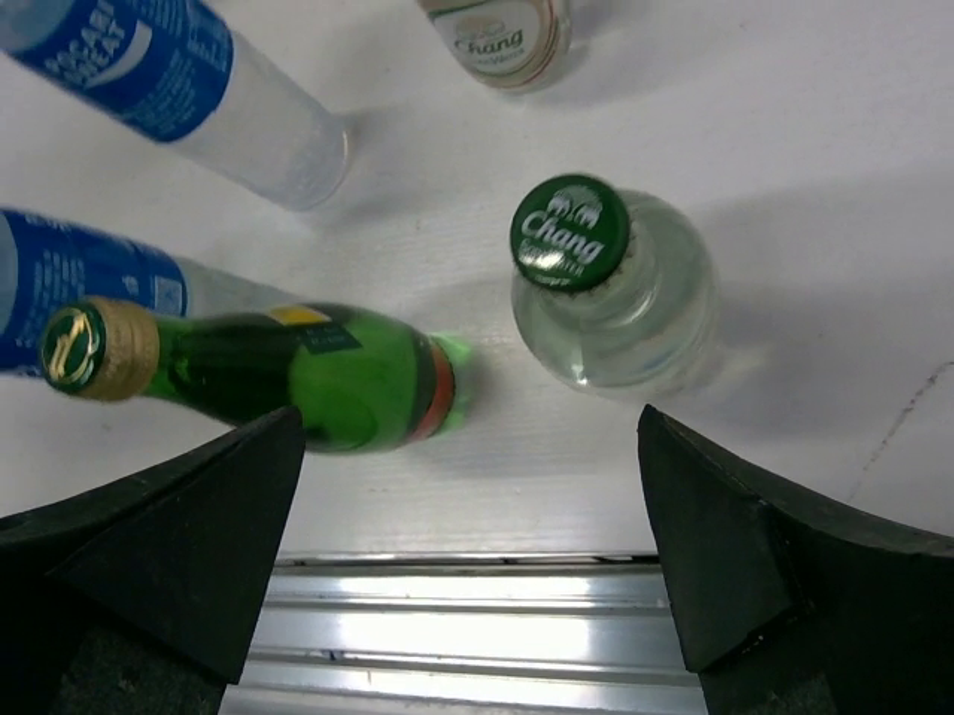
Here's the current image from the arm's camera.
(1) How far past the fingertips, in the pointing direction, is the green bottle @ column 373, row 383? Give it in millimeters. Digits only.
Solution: 59
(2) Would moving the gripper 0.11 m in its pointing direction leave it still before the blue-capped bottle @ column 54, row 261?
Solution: No
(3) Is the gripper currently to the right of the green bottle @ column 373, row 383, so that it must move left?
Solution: Yes
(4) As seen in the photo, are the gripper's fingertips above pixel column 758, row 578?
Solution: Yes
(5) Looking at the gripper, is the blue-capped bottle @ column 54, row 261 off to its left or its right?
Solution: left
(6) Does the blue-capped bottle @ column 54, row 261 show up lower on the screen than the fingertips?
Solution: No
